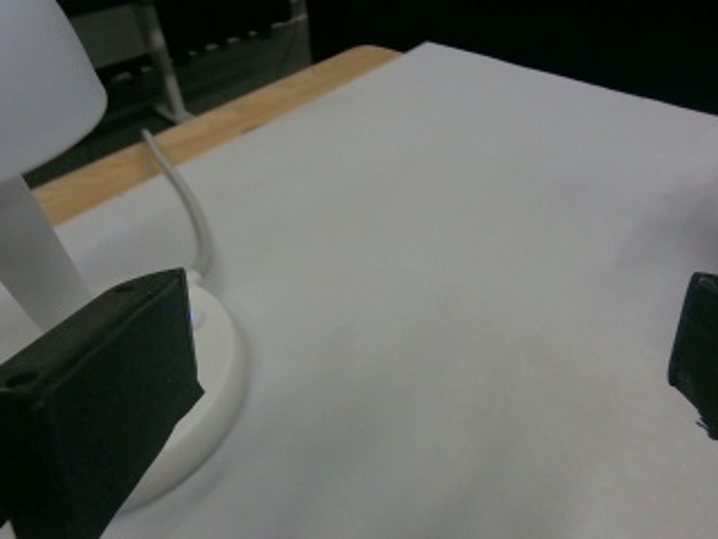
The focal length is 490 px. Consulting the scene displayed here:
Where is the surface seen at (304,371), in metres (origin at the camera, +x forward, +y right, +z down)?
(0.250, -0.028, 0.052)

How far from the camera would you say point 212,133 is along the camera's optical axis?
47.7cm

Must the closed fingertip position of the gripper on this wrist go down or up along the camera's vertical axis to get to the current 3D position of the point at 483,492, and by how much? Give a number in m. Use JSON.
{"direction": "down", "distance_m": 0.086}

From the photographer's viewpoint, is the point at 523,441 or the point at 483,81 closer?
the point at 523,441

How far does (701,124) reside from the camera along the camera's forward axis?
0.415 meters

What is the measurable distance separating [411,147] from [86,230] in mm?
251

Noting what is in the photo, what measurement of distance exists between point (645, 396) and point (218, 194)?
0.999ft

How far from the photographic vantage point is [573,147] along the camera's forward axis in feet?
1.308

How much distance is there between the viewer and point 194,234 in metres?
0.334

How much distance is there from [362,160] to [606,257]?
7.81 inches

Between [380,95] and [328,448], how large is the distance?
365 millimetres

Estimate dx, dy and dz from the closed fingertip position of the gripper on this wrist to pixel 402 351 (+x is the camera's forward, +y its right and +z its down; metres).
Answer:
(0.144, 0.007, 0.036)

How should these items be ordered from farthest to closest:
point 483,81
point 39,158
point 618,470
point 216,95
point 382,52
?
point 216,95
point 382,52
point 483,81
point 618,470
point 39,158

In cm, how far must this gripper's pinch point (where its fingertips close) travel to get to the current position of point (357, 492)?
12.8

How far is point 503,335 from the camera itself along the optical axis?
0.260 meters

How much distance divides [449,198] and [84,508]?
31.6cm

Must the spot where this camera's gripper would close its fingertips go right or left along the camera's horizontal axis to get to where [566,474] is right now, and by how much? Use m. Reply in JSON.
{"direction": "right", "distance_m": 0.074}

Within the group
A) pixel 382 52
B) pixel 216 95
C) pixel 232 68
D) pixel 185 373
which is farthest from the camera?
pixel 232 68

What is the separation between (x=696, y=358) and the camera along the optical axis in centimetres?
7.8

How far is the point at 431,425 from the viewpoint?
0.737 ft

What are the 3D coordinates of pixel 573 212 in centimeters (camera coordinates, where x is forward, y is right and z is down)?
(33.5, 15.1, -4.0)

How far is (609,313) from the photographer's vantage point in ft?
0.878

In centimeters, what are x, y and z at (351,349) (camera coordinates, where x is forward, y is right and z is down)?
(25.9, -0.4, 4.2)

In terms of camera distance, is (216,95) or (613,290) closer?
(613,290)

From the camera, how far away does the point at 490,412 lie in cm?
22.8

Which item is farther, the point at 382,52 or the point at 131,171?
the point at 382,52

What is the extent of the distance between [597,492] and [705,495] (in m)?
0.045
